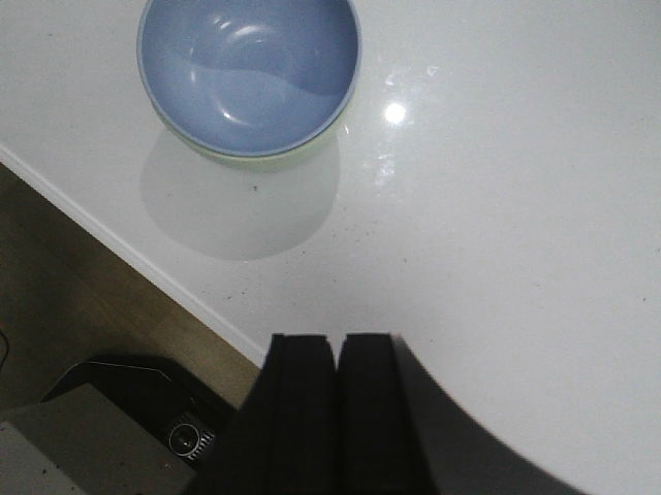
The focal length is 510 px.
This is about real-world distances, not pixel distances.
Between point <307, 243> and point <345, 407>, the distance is 27.3 cm.
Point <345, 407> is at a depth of 9.2 cm.
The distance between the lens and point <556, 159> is 39.6 cm.
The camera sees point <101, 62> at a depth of 40.8 cm.
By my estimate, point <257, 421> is 8.5 cm from the camera.
